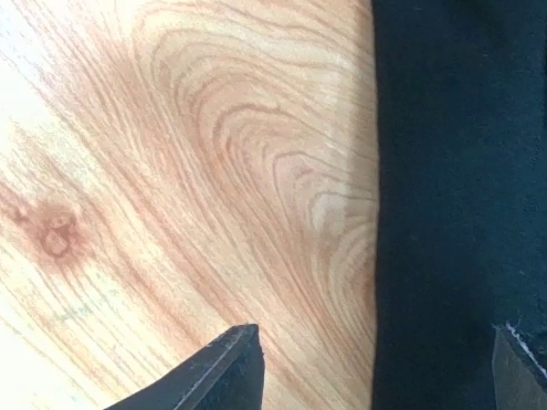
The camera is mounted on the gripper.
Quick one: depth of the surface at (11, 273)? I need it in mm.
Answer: 167mm
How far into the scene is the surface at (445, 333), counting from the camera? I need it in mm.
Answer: 185mm
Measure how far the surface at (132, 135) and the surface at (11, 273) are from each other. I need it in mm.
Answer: 41mm
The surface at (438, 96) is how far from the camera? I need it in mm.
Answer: 185mm
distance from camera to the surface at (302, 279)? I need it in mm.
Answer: 182mm
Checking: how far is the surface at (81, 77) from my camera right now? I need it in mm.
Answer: 170mm
